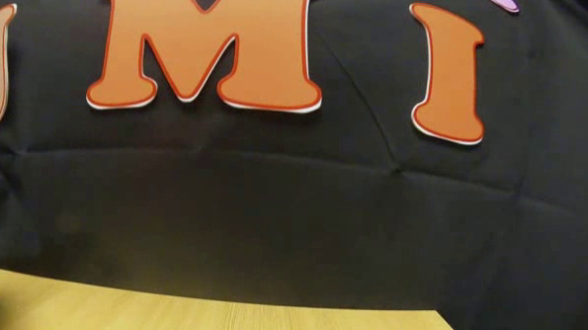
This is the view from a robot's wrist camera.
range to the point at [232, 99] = 467 mm
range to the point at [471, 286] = 583 mm
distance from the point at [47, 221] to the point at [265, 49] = 515 mm
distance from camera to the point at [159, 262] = 491 mm
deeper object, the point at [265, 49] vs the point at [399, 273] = The point at [399, 273]
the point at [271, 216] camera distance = 505 mm
